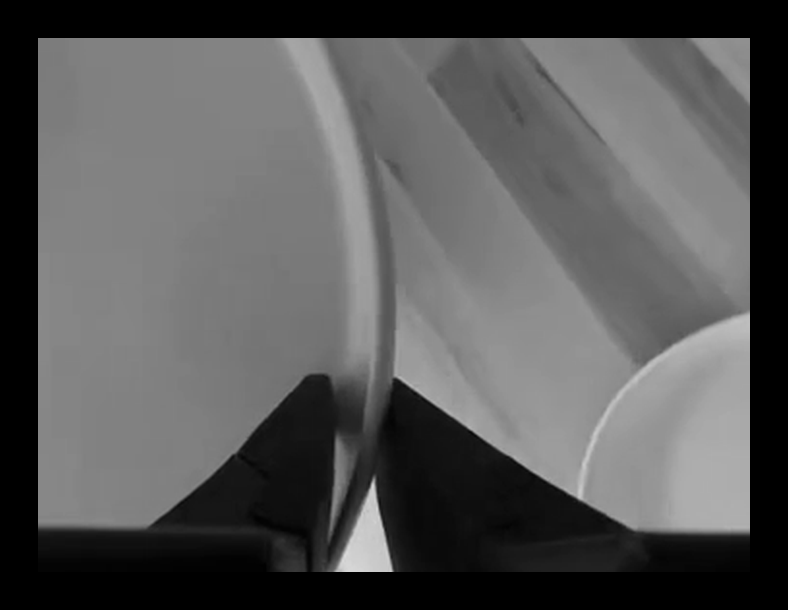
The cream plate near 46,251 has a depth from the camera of 137 mm.
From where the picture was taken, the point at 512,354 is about 304 mm away.
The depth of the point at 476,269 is 309 mm.
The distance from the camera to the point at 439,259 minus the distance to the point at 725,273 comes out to 68 mm.
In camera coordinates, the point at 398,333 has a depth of 341 mm.
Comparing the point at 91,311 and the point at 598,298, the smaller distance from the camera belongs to the point at 91,311.
